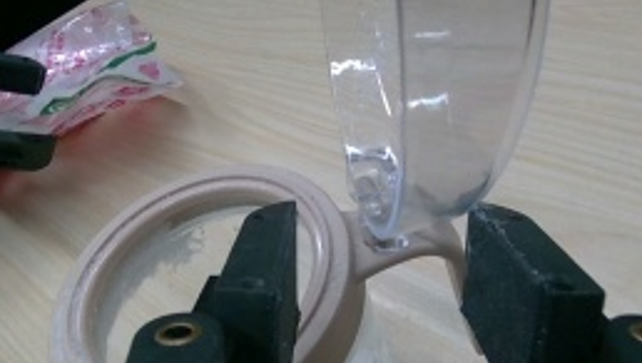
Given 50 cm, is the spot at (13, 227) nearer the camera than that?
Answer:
Yes.
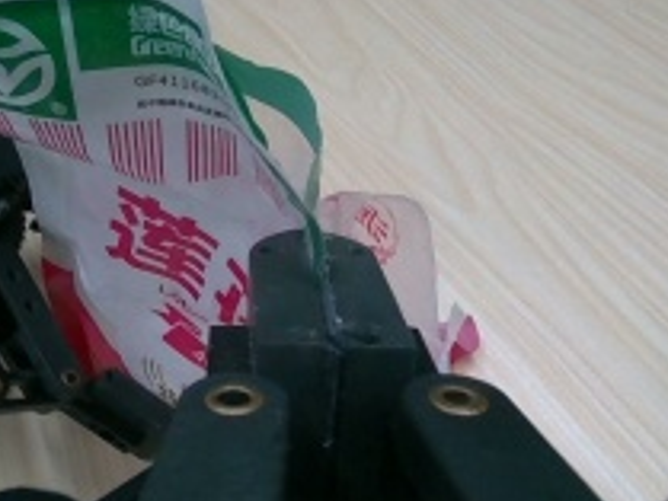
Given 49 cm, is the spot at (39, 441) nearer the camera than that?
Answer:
Yes.
